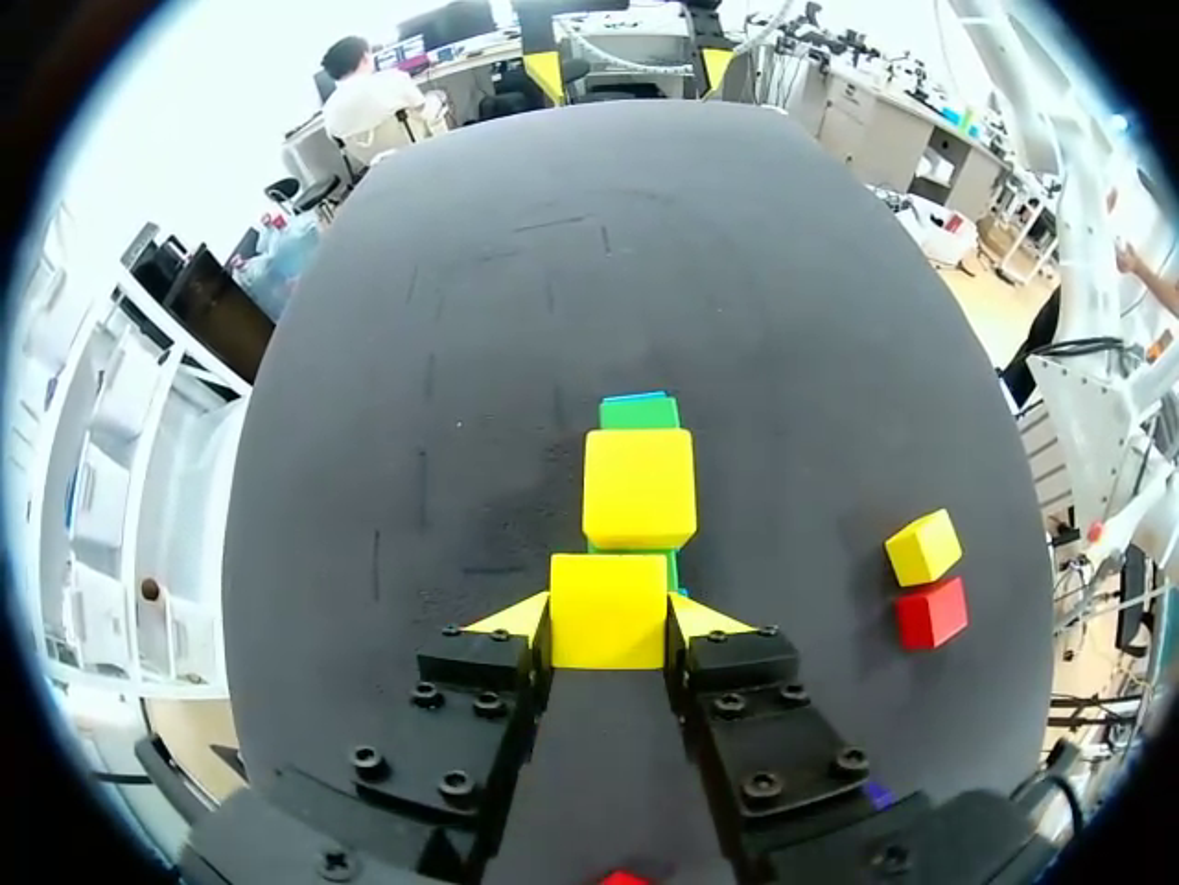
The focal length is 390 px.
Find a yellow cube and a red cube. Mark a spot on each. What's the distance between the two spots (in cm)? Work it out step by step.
Yellow cube: pixel (640, 478), depth ≈ 10.9 cm
Red cube: pixel (923, 609), depth ≈ 13.7 cm
Gap across the image ≈ 17.0 cm
Depth gap = 13.7 − 10.9 = 2.8 cm
Straight-line distance = √(gap across the image² + depth gap²) = √(17.0² + 2.8²) = 17.2 cm
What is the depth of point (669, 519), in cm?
10.4
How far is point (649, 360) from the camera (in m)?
0.229
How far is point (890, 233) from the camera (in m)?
0.281
